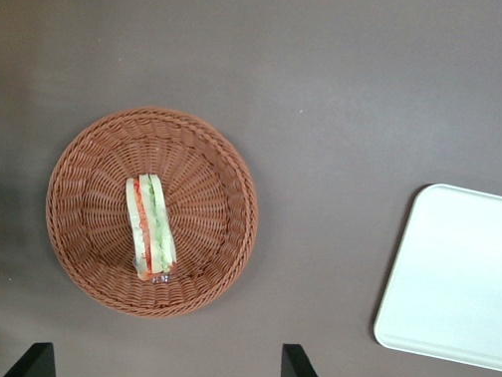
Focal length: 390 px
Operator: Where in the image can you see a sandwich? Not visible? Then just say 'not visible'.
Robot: column 150, row 227
